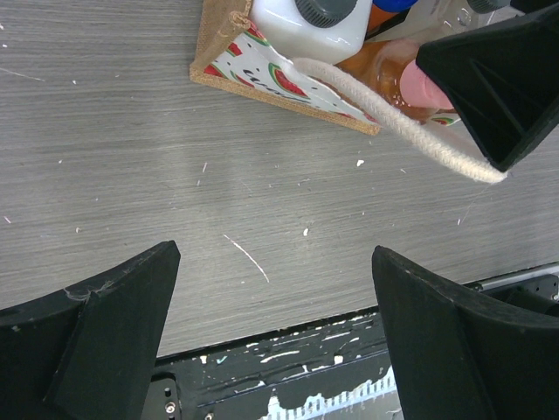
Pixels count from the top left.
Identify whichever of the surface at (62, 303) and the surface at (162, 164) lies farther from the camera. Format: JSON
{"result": "surface at (162, 164)"}
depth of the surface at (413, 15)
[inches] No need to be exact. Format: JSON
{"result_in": 10}
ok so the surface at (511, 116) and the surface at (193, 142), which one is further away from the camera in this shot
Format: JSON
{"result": "surface at (193, 142)"}
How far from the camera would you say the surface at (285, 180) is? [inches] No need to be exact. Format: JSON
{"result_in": 15}
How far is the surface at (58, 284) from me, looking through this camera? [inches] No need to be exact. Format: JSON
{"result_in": 13}
